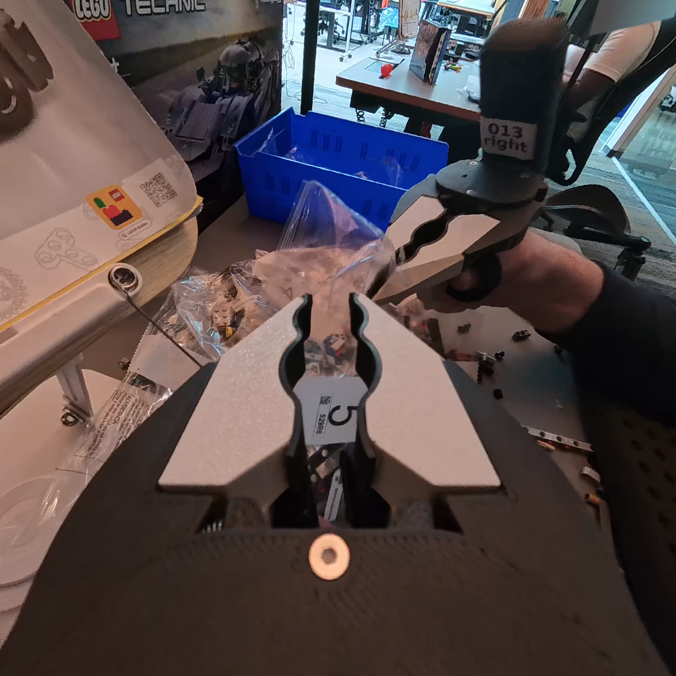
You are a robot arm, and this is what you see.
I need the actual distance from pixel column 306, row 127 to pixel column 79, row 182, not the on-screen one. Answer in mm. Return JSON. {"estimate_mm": 523}
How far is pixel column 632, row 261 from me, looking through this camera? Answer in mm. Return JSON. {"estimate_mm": 499}
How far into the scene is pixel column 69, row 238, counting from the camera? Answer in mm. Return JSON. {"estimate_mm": 131}
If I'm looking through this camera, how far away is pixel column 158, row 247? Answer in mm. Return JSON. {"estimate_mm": 172}
